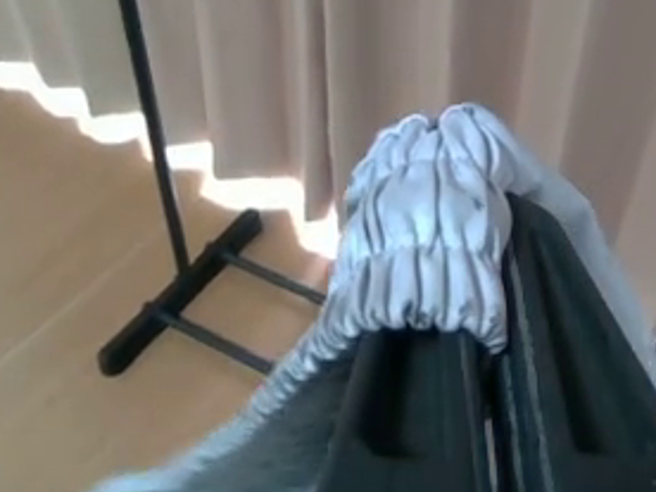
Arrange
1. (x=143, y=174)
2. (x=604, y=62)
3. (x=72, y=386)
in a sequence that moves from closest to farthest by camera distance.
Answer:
1. (x=604, y=62)
2. (x=72, y=386)
3. (x=143, y=174)

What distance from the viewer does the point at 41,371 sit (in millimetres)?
1243

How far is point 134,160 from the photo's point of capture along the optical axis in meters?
1.552

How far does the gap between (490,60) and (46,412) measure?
0.814m

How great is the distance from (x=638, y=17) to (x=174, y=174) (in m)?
0.914

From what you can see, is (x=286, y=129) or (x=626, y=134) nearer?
(x=626, y=134)

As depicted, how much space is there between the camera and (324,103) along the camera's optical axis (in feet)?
4.102

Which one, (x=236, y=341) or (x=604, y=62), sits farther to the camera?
(x=236, y=341)

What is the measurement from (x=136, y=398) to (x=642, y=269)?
0.784 metres

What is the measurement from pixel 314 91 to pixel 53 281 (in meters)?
0.551

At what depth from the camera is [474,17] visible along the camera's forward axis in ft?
3.251

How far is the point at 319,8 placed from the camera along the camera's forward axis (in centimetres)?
113.1

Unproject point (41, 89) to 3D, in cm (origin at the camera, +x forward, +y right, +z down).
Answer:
(161.9, -56.2, -31.2)

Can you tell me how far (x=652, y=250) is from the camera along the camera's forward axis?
3.613 feet

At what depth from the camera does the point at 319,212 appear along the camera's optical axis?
1.409 m

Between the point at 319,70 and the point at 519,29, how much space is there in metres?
0.350

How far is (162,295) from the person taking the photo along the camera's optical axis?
129.6 cm

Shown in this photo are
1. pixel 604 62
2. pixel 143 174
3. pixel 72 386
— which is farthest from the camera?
pixel 143 174

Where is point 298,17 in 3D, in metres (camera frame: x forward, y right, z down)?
(1.149, -0.040, -0.333)

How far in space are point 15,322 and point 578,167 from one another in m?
0.919

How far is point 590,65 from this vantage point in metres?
0.956

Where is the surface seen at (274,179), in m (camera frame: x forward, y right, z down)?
(1.420, -0.091, -0.119)

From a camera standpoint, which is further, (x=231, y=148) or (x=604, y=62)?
(x=231, y=148)
